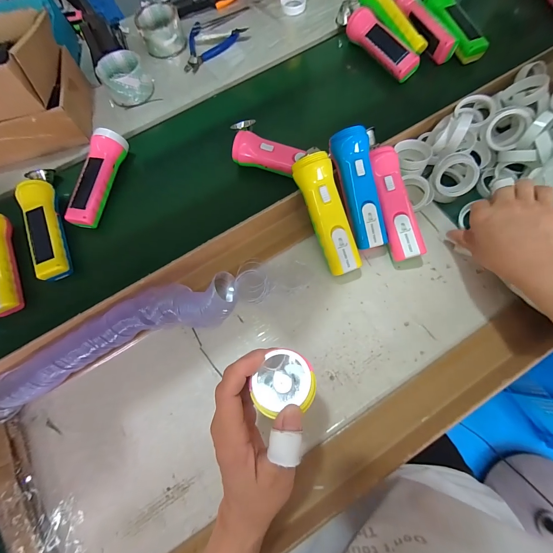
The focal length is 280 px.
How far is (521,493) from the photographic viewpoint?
88.4cm

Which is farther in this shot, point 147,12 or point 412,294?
point 147,12

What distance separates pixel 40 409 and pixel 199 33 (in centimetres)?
73.8

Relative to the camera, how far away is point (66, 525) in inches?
12.59

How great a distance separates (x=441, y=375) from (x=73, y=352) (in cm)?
45.6

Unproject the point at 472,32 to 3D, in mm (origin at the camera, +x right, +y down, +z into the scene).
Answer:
(357, -445, 510)

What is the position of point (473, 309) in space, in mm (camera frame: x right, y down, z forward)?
(262, 45, 372)

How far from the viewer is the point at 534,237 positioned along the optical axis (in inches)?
11.19

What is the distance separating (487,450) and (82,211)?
3.958ft

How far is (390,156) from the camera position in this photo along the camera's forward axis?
391 mm

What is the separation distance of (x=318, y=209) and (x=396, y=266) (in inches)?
5.53

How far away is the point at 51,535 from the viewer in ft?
1.027

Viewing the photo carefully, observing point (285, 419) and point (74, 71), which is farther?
point (74, 71)

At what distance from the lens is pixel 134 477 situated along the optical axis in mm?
332

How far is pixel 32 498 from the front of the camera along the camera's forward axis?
319mm

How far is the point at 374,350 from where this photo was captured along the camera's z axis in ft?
1.196

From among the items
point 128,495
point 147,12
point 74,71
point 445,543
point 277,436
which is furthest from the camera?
point 147,12

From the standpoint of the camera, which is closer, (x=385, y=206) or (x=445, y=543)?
(x=445, y=543)

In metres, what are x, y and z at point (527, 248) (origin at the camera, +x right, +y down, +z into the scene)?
(0.254, -0.029, 0.283)

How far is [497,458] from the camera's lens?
0.857 m

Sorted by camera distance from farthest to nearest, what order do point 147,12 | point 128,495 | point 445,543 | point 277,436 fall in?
point 147,12 > point 128,495 > point 445,543 > point 277,436

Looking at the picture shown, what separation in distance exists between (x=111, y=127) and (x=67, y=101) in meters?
0.070

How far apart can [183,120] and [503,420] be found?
130.7cm
